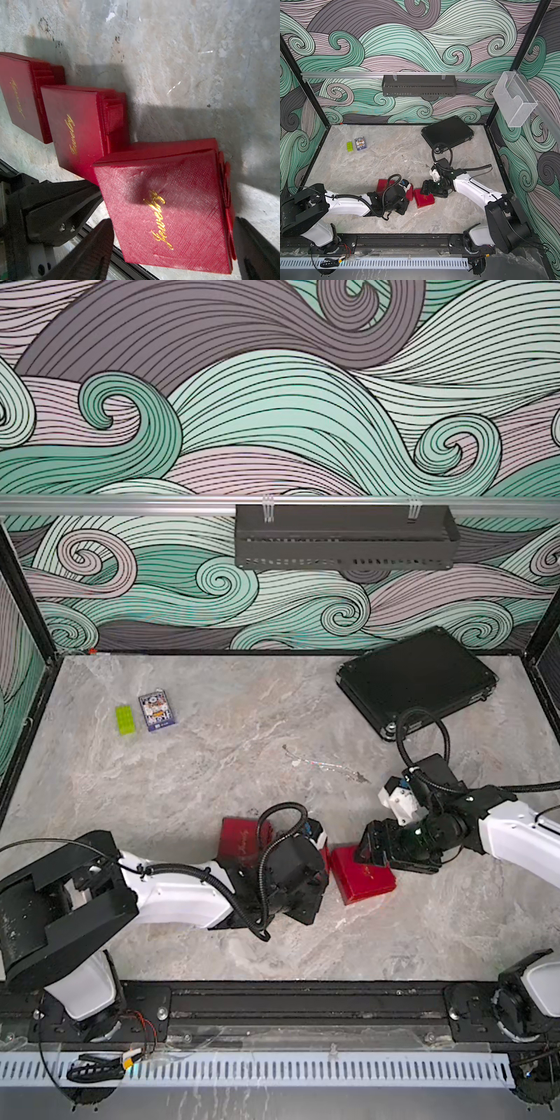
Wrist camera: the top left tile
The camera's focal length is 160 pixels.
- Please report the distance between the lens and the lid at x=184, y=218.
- 103 mm from the camera.
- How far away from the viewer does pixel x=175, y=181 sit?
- Around 96 mm.
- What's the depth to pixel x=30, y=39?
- About 230 mm.
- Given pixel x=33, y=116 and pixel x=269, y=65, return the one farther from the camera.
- The farther one is pixel x=33, y=116.
